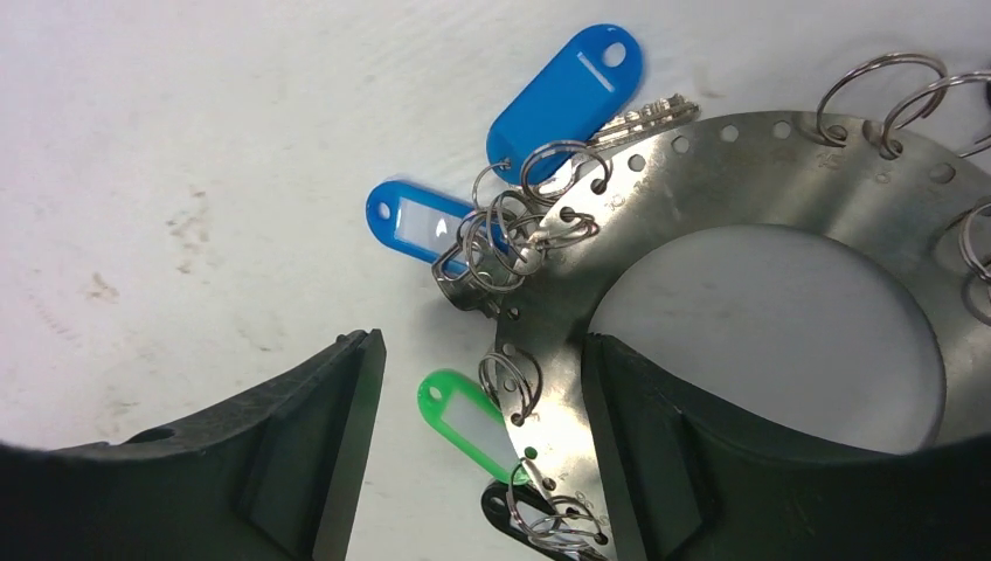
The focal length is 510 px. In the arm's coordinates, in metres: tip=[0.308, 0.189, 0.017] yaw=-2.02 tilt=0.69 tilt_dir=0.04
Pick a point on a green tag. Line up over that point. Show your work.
Green tag: pixel (459, 411)
Where the gripper would land: (491, 332)
Error right in the image: about -0.011 m
Error up in the image: about -0.030 m
Image right, in the arm's axes = (cos(yaw), sin(yaw)) = (cos(-2.02), sin(-2.02)) = (-0.434, -0.901)
Image up, in the arm's axes = (-sin(yaw), cos(yaw)) = (0.901, -0.434)
Move = error right * image right + error up * image up = -0.011 * (-0.434, -0.901) + (-0.030) * (0.901, -0.434) = (-0.022, 0.023) m
Goal = tip + move = (0.308, 0.189) + (-0.022, 0.023) = (0.286, 0.212) m
Distance to move = sqrt((-0.022)^2 + 0.023^2) = 0.032 m
Lined up already (within 0.02 m)? 0.032 >= 0.02, so no
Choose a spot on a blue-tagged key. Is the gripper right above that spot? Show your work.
Blue-tagged key: pixel (587, 82)
Where the gripper would land: (491, 332)
Error right in the image: about 0.027 m
Error up in the image: about 0.072 m
Image right, in the arm's axes = (cos(yaw), sin(yaw)) = (cos(-2.02), sin(-2.02)) = (-0.434, -0.901)
Image up, in the arm's axes = (-sin(yaw), cos(yaw)) = (0.901, -0.434)
Move = error right * image right + error up * image up = 0.027 * (-0.434, -0.901) + 0.072 * (0.901, -0.434) = (0.053, -0.056) m
Goal = tip + move = (0.308, 0.189) + (0.053, -0.056) = (0.361, 0.133) m
Distance to move = sqrt(0.053^2 + (-0.056)^2) = 0.077 m
Lined up (within 0.02 m)? 0.077 >= 0.02, so no
